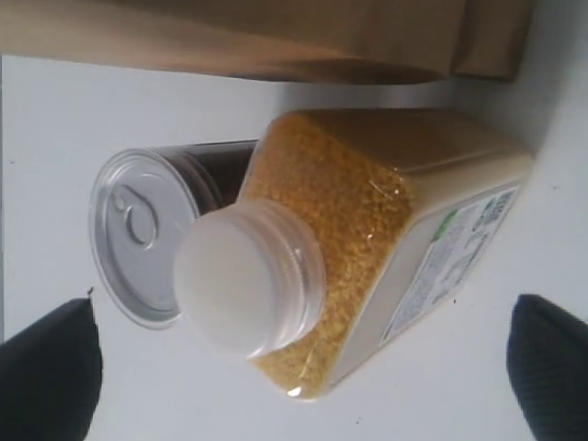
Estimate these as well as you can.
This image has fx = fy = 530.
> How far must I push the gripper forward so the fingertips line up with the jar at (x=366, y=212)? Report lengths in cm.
Roughly 3.0 cm.
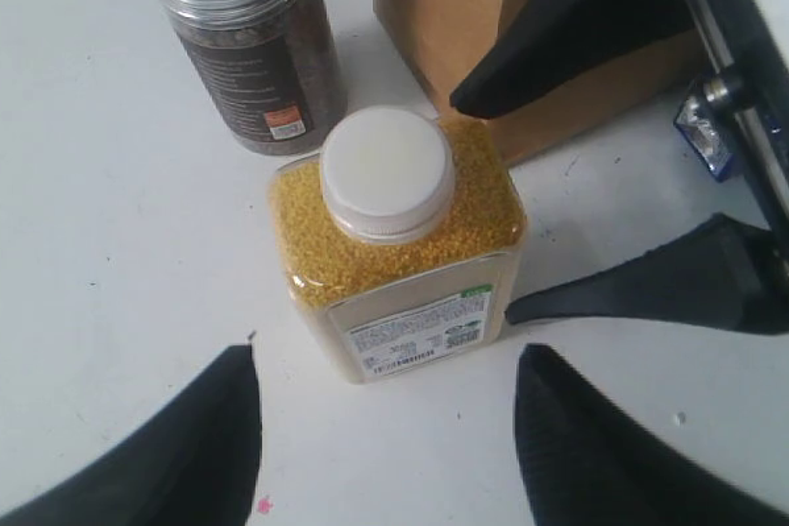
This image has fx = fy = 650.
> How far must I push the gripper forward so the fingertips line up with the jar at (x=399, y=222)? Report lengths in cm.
Roughly 6.7 cm.
